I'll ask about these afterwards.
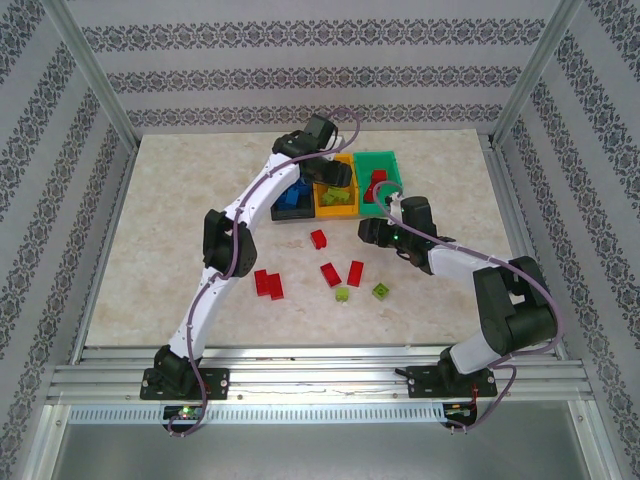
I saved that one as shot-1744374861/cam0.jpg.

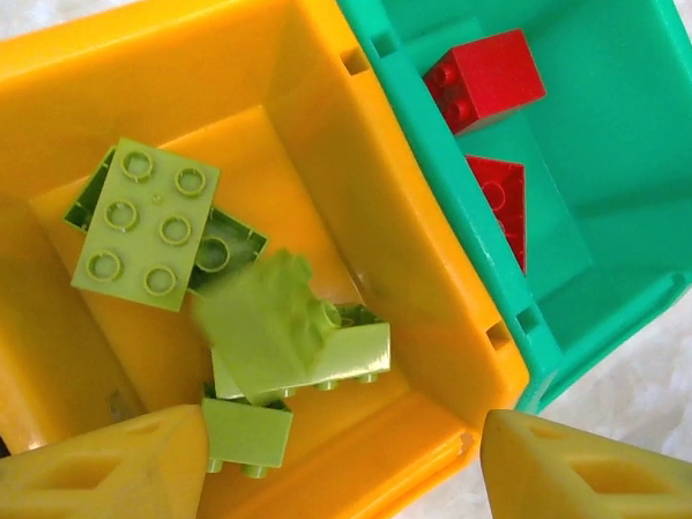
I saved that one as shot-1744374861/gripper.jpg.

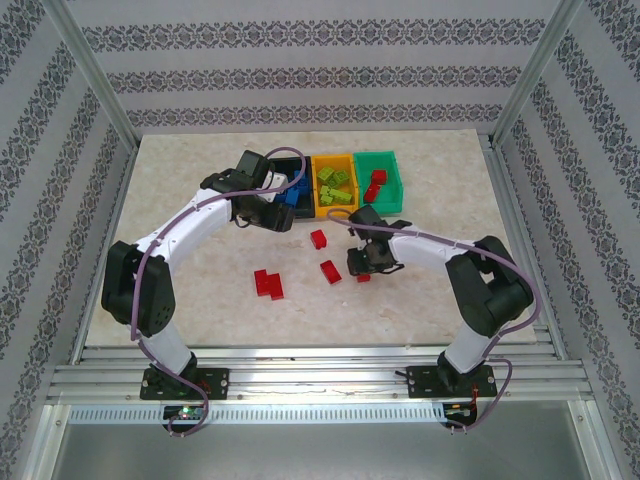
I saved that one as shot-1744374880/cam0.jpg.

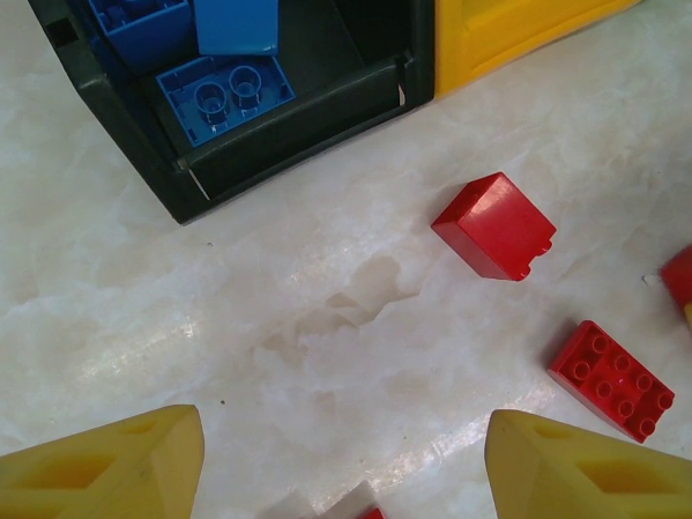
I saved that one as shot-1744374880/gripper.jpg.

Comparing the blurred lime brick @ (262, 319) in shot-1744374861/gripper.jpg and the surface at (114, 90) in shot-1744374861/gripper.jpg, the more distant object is the blurred lime brick @ (262, 319) in shot-1744374861/gripper.jpg.
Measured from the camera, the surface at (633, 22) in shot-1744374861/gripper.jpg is 6.7 inches away.
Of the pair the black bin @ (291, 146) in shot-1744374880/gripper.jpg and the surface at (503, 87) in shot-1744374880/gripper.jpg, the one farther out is the surface at (503, 87) in shot-1744374880/gripper.jpg.
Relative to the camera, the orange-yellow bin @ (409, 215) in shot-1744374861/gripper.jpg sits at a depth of 5.1 inches.
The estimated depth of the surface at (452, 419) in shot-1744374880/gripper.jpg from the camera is 9.1 inches.
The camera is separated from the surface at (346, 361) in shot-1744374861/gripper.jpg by 6.4 inches.
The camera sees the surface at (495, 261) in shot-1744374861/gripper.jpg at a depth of 5.2 inches.
